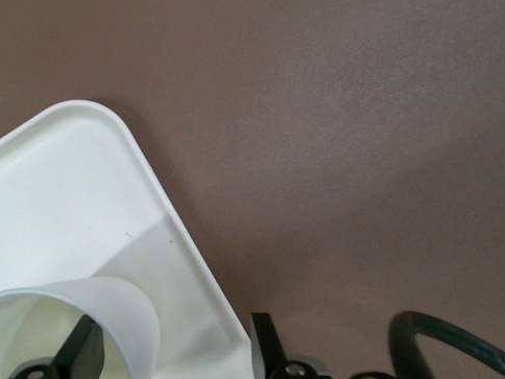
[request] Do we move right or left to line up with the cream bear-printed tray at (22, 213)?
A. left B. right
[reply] A.
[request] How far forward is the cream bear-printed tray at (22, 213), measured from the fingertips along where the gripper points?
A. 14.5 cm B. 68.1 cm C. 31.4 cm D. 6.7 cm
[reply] D.
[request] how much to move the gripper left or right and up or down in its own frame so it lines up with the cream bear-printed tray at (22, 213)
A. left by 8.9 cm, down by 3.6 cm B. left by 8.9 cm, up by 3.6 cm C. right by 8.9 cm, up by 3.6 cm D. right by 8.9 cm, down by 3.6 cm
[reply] B.
